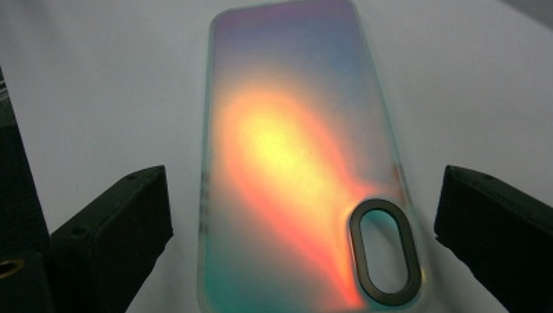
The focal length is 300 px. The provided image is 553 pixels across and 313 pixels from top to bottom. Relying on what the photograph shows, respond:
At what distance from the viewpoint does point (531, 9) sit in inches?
6.01

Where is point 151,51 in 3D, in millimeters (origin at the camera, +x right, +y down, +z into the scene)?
(-67, -56, 161)

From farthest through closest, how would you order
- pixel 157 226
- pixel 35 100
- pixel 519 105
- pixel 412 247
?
pixel 35 100 → pixel 519 105 → pixel 412 247 → pixel 157 226

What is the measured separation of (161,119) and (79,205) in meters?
0.050

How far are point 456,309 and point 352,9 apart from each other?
5.76 inches

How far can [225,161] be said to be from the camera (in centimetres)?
12.7

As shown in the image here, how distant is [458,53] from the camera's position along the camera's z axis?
0.144 m

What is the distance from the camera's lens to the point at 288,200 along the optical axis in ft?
0.383

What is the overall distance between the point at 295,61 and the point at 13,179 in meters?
0.228

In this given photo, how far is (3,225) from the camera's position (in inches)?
8.18

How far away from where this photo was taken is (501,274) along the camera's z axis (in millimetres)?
69

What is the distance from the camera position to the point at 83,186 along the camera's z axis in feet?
0.420

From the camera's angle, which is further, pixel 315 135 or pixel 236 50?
pixel 236 50

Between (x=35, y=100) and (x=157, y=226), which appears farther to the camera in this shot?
(x=35, y=100)

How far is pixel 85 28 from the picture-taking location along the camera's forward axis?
17.4 cm

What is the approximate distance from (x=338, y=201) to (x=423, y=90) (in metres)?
0.066

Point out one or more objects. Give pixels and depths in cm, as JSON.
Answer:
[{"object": "phone case", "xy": [301, 165], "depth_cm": 12.3}, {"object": "white table", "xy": [481, 82], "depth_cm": 13.5}]

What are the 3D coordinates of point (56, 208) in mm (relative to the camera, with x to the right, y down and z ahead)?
(-92, 22, 124)
